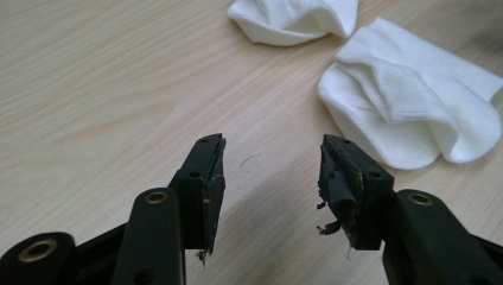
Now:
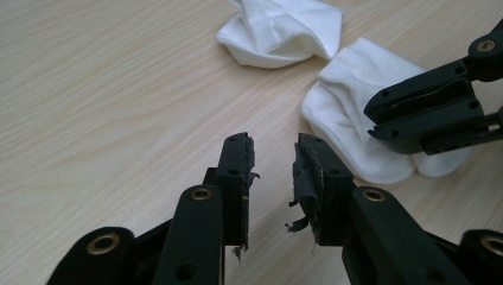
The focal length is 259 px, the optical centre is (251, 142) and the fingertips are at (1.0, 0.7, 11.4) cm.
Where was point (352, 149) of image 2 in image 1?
[374, 132]
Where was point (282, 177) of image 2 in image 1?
[299, 155]
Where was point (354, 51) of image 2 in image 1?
[372, 31]
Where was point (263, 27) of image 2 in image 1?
[277, 2]
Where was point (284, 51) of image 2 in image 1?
[298, 28]
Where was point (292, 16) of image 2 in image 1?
out of view
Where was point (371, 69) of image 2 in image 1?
[392, 49]
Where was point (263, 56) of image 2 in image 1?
[278, 31]
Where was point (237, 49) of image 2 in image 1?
[250, 24]
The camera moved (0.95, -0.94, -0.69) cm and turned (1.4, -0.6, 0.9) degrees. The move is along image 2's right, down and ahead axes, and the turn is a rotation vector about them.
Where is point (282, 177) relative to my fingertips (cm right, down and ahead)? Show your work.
Same point in image 1: (299, 155)
Lens distortion: small
Without the rotation = (299, 155) rotated by (-1.4, 0.6, -0.9) degrees = (302, 161)
Shift in x = 302 - 282 = 20 px
Pixels from centre = 302 - 251 = 51 px
Depth = (focal length * move right - pixels from centre * move ahead) / shift = (259 * 0.95 - 51 * (-0.69)) / 20 = (246.05 - (-35.19)) / 20 = 281.24 / 20 = 14.1 cm
Right of the camera = (x - centre x) * depth / focal length = (282 - 251) * 14.1 / 259 = 1.7 cm
Down from the camera = (y - centre y) * depth / focal length = (177 - 142) * 14.1 / 259 = 1.9 cm
Offset = (right, down, depth) - fingertips = (1.7, 1.9, 14.1) - (1.0, 0.7, 11.4) = (0.7, 1.2, 2.7) cm
Would closing now pinch that exact spot? no
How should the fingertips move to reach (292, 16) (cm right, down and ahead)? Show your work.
Same point in image 1: out of view, so can't triangulate
Estimated depth ~ 19.9 cm
Right of the camera = (x - centre x) * depth / focal length = (292 - 251) * 19.9 / 259 = 3.2 cm
Down from the camera = (y - centre y) * depth / focal length = (16 - 142) * 19.9 / 259 = -9.7 cm
Offset = (right, down, depth) - fingertips = (3.2, -9.7, 19.9) - (1.0, 0.7, 11.4) = (2.2, -10.4, 8.5) cm
Would closing now pinch that exact spot? no
